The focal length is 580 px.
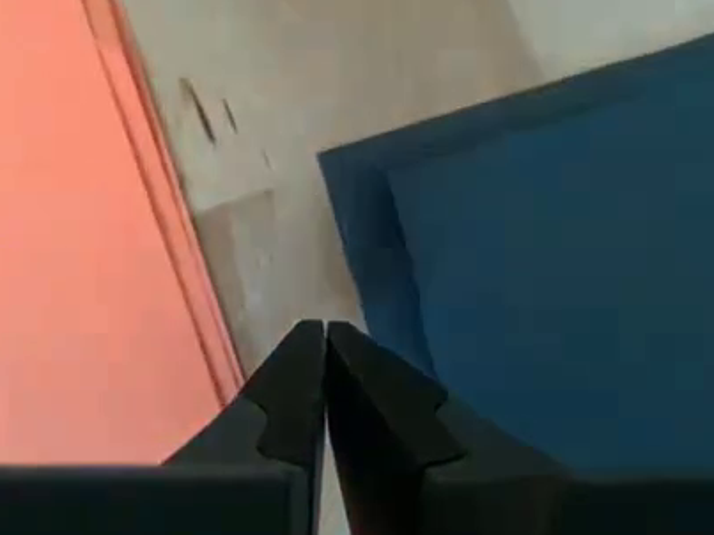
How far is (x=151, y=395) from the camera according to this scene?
0.111 m

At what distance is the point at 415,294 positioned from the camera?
0.117 metres

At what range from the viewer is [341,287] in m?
0.115

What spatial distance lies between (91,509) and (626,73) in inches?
4.73

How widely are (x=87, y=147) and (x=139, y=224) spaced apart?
0.020m

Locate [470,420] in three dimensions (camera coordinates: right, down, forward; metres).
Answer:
(0.013, 0.018, 0.070)

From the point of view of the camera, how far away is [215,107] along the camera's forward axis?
0.113 meters

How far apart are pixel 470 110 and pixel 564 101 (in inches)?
0.73

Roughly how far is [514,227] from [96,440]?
0.094 m

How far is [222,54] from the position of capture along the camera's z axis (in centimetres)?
11.3

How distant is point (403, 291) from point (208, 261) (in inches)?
1.56

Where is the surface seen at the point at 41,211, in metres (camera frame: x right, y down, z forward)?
(-0.066, -0.012, 0.112)

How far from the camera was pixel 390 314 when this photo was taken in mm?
117

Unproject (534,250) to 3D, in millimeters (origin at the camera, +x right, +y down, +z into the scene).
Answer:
(34, -3, 118)

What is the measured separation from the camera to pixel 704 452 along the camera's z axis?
120 mm

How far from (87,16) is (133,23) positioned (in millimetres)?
10

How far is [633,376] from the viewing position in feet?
0.390

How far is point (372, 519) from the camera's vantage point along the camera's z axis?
3.03 inches
